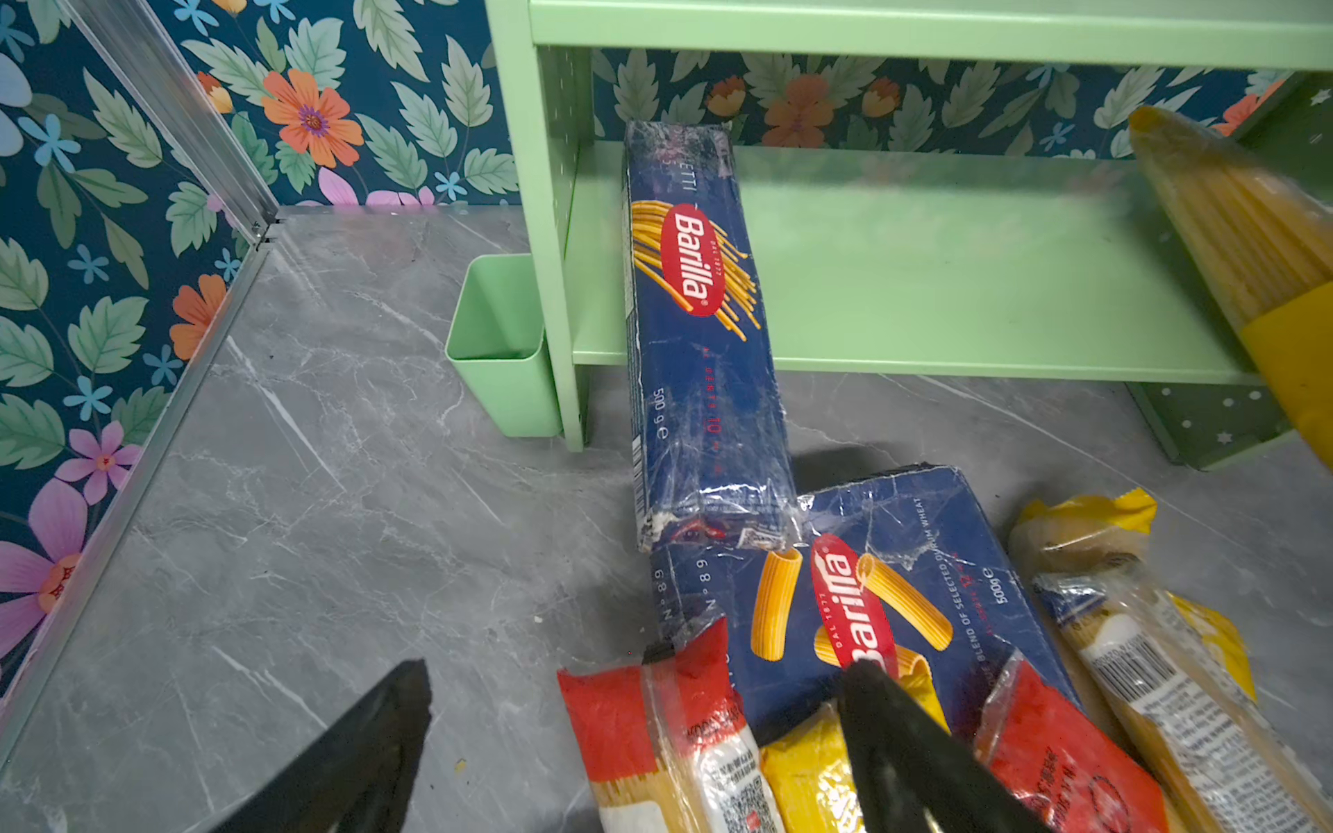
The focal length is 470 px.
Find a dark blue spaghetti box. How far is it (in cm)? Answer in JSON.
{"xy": [703, 403], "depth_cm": 19.8}
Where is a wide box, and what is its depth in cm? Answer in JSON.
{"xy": [858, 599], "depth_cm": 26.1}
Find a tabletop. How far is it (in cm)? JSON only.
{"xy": [325, 505], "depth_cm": 34.8}
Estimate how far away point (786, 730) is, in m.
0.235
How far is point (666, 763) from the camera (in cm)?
20.1
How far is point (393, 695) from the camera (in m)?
0.082
